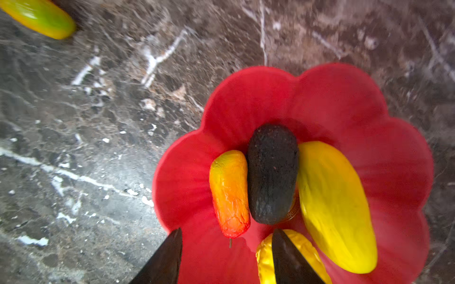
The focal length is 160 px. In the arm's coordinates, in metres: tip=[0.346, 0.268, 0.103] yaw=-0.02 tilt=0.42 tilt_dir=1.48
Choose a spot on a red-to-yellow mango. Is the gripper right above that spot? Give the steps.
Red-to-yellow mango: pixel (230, 192)
Spot straight below the gripper: (222, 201)
Error right in the image ≈ 0.007 m
Error up in the image ≈ 0.008 m
Image right, in the arm's axes = (cos(yaw), sin(yaw)) = (cos(-0.02), sin(-0.02)) = (1.000, -0.020)
Image up, in the arm's axes = (-sin(yaw), cos(yaw)) = (0.020, 1.000)
Move = error right * image right + error up * image up = 0.007 * (1.000, -0.020) + 0.008 * (0.020, 1.000) = (0.007, 0.008) m
New position = tip + move = (0.346, 0.268) + (0.007, 0.008) = (0.353, 0.276) m
Length of the move = sqrt(0.007^2 + 0.008^2) = 0.011 m
Lined up (within 0.02 m)? 0.011 < 0.02, so yes
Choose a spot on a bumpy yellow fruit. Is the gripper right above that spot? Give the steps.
Bumpy yellow fruit: pixel (264, 260)
Spot straight below the gripper: (222, 201)
Error right in the image ≈ 0.038 m
Error up in the image ≈ -0.050 m
Image right, in the arm's axes = (cos(yaw), sin(yaw)) = (cos(-0.02), sin(-0.02)) = (1.000, -0.020)
Image up, in the arm's axes = (-sin(yaw), cos(yaw)) = (0.020, 1.000)
Move = error right * image right + error up * image up = 0.038 * (1.000, -0.020) + (-0.050) * (0.020, 1.000) = (0.037, -0.051) m
New position = tip + move = (0.346, 0.268) + (0.037, -0.051) = (0.383, 0.217) m
Length of the move = sqrt(0.037^2 + (-0.051)^2) = 0.063 m
Lined up (within 0.02 m)? 0.063 >= 0.02, so no
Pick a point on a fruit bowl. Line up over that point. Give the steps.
Fruit bowl: pixel (332, 103)
Spot straight below the gripper: (222, 201)
Error right in the image ≈ 0.104 m
Error up in the image ≈ 0.084 m
Image right, in the arm's axes = (cos(yaw), sin(yaw)) = (cos(-0.02), sin(-0.02)) = (1.000, -0.020)
Image up, in the arm's axes = (-sin(yaw), cos(yaw)) = (0.020, 1.000)
Move = error right * image right + error up * image up = 0.104 * (1.000, -0.020) + 0.084 * (0.020, 1.000) = (0.106, 0.082) m
New position = tip + move = (0.346, 0.268) + (0.106, 0.082) = (0.452, 0.350) m
Length of the move = sqrt(0.106^2 + 0.082^2) = 0.134 m
Lined up to begin with (within 0.02 m)? 0.134 >= 0.02, so no
